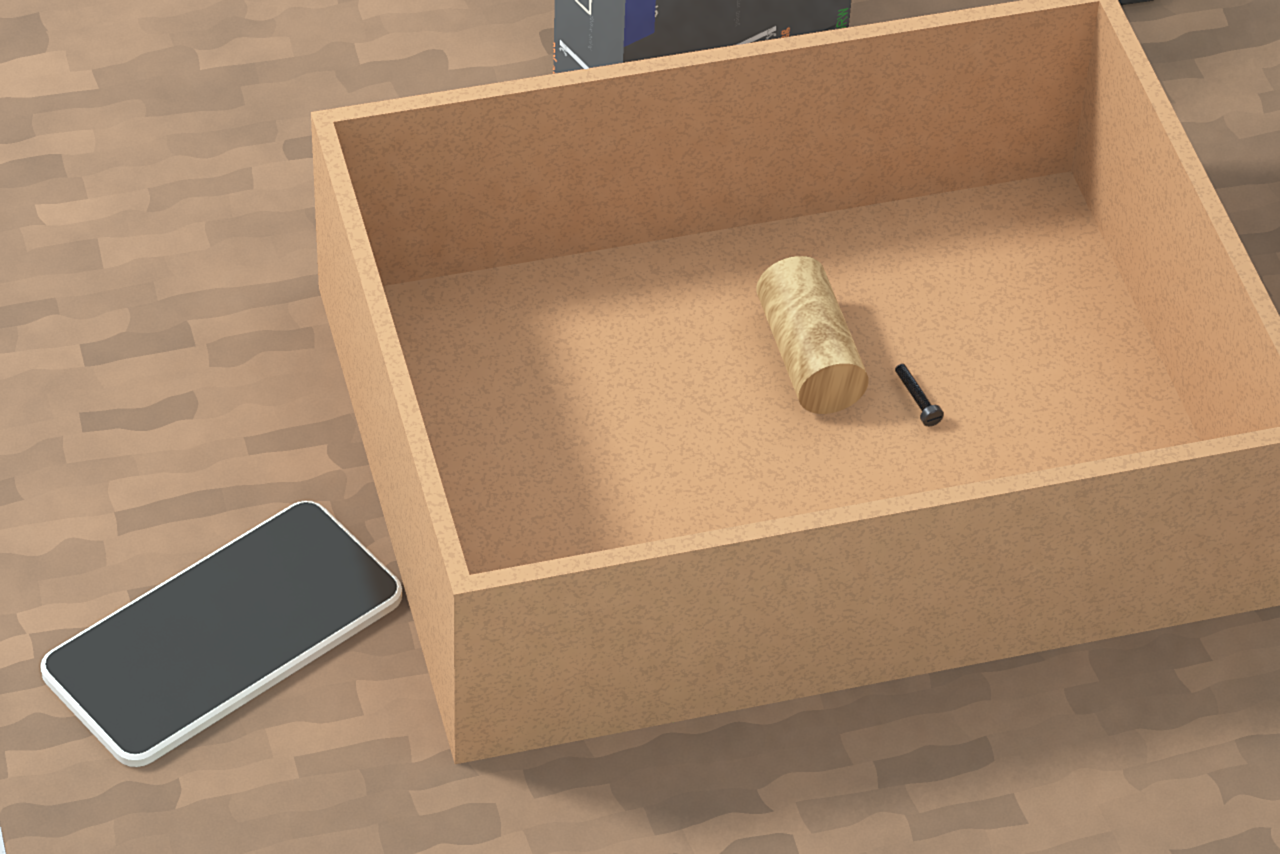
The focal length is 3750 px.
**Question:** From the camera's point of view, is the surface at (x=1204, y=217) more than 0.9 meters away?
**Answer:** yes

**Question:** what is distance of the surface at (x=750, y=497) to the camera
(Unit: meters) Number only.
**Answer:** 1.77

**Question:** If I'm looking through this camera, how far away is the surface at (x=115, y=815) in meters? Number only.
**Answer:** 1.64

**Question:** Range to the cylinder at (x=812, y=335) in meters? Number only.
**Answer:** 1.80

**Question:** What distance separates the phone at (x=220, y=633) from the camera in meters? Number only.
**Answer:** 1.70

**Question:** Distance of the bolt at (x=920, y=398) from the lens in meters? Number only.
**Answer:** 1.81

